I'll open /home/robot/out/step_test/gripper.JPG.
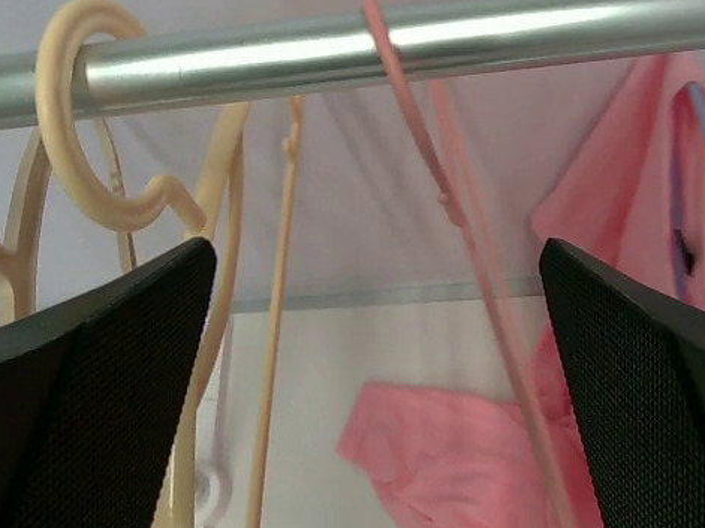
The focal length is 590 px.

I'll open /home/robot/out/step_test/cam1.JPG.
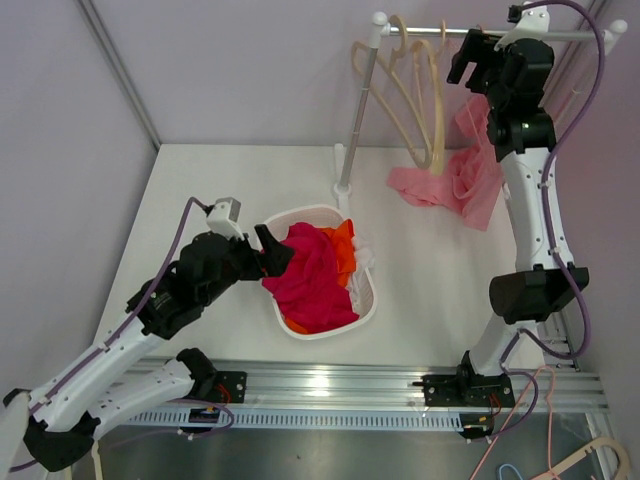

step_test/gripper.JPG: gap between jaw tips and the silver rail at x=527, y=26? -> 2.6 inches
